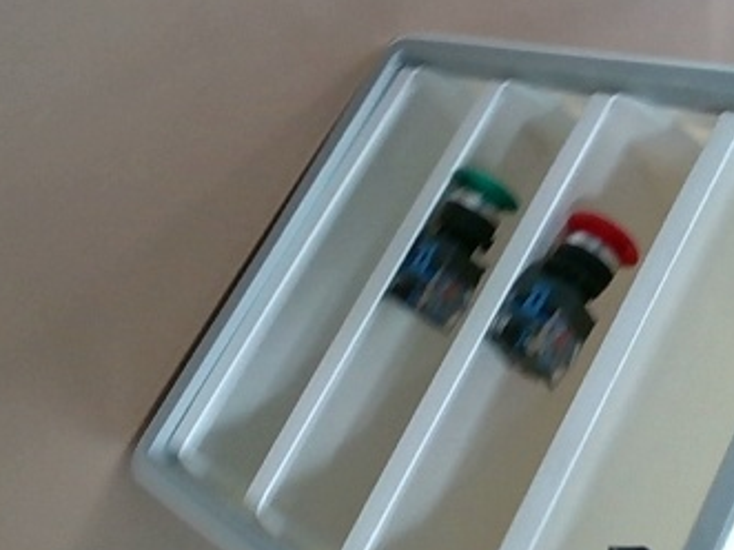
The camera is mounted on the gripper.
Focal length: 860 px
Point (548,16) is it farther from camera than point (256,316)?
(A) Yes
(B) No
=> A
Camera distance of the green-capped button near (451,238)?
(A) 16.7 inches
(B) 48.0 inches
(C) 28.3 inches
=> A
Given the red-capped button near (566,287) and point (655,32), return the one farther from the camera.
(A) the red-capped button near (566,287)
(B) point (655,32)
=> B
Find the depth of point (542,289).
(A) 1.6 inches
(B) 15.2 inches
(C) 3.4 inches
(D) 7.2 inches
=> B
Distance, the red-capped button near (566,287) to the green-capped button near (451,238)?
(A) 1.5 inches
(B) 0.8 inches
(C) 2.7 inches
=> C
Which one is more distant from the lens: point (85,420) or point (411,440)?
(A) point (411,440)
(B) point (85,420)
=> B
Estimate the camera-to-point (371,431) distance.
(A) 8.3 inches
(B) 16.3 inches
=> B
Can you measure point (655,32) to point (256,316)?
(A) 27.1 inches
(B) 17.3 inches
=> B
